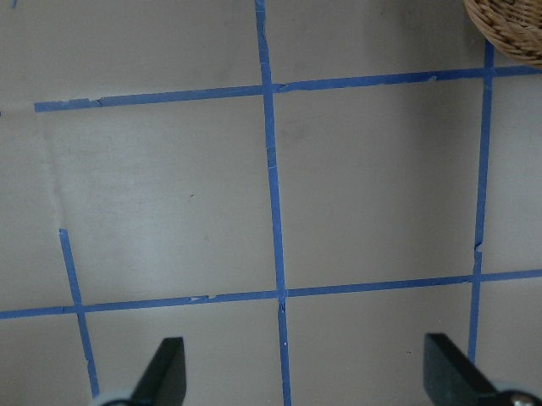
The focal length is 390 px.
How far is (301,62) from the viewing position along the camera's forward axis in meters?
0.410

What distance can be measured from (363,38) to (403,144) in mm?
120

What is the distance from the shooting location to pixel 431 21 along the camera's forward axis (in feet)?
1.320

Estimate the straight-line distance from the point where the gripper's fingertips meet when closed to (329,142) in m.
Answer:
0.301

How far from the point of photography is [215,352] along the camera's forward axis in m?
0.490

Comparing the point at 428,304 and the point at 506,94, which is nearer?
the point at 506,94

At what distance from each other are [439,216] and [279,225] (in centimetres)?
18.6

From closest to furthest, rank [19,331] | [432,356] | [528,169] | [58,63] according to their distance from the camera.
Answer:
[432,356] → [58,63] → [528,169] → [19,331]

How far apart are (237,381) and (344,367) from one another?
0.451ft

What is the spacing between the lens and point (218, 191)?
0.441 metres

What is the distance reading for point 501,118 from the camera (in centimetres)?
42.8

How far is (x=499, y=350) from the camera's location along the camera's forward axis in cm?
49.8

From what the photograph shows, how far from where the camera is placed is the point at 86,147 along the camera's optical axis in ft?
1.398

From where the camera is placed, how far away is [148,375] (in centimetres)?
11.7

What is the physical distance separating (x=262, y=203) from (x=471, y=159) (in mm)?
239

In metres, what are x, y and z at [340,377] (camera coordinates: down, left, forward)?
(0.228, -0.083, 0.503)

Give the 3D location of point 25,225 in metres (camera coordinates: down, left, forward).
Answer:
(0.029, 0.286, 0.446)

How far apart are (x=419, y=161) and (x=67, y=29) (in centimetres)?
39.8

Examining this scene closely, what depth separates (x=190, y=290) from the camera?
1.540 feet

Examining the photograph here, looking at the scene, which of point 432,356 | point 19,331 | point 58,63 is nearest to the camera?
point 432,356

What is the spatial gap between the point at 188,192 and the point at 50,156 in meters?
0.154

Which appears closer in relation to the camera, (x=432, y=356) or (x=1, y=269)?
(x=432, y=356)

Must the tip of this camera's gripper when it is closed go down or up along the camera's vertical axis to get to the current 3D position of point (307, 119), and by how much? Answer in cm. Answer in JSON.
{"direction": "up", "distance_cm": 14.7}

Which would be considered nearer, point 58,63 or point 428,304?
point 58,63

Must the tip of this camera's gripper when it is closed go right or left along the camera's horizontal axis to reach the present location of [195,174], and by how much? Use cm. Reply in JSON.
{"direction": "left", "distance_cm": 10.1}

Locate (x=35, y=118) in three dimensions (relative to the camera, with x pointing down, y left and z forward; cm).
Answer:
(-8.7, 25.8, 41.8)

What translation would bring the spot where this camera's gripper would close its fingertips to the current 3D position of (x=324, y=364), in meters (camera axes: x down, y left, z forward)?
(0.149, -0.051, 0.338)
